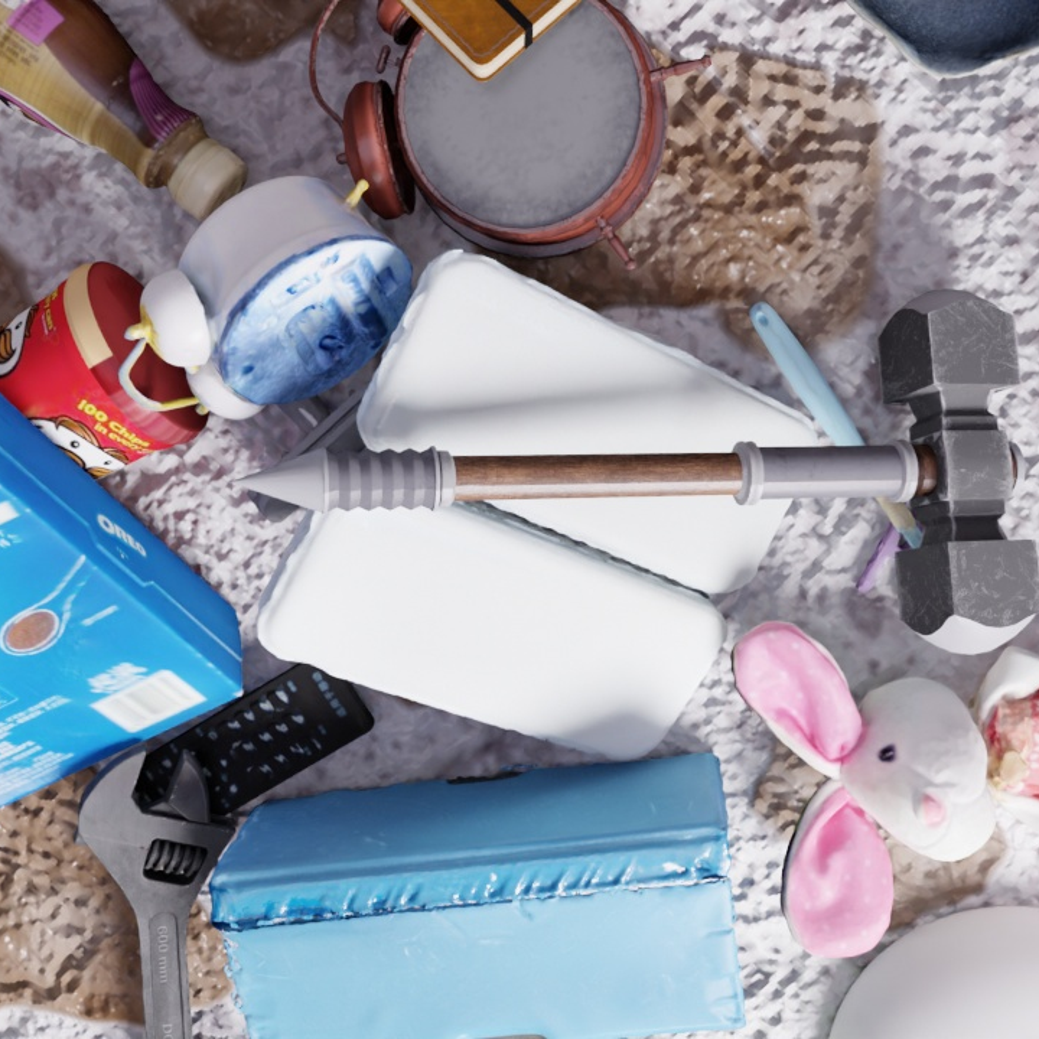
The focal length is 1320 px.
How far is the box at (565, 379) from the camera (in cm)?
56.6
